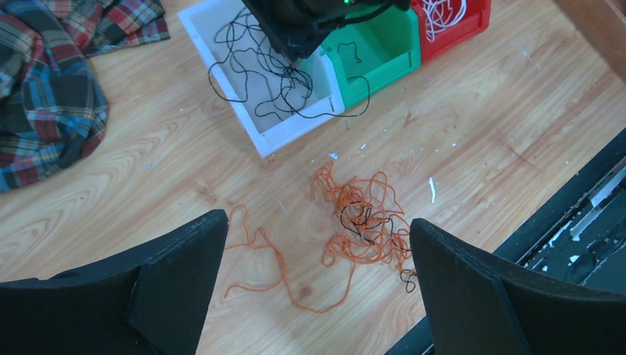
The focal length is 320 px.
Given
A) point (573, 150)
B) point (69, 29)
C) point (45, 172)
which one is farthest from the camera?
point (573, 150)

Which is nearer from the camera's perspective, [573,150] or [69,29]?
[69,29]

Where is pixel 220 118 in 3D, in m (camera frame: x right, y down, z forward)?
(-0.128, -0.081, 0.415)

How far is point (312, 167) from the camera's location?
412 mm

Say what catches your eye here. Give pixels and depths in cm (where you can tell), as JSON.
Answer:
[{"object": "wooden bench", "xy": [472, 126], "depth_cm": 44.1}, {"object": "short black strand", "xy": [348, 226]}]

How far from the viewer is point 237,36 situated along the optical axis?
1.380 ft

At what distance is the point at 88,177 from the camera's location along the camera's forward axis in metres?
0.387

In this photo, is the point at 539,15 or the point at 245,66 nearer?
the point at 245,66

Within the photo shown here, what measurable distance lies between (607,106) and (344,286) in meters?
0.466

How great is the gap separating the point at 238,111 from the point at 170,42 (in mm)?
187

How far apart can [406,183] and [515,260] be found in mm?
174

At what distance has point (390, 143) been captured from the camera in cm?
42.7

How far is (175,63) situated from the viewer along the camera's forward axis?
1.394 ft

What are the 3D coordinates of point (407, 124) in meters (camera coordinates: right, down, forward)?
(0.121, -0.076, 0.434)

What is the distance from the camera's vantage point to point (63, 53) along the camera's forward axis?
38.9 cm

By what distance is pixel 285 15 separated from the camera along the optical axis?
0.258 metres

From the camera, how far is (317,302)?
0.381 metres

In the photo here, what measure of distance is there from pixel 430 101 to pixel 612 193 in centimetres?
28.4
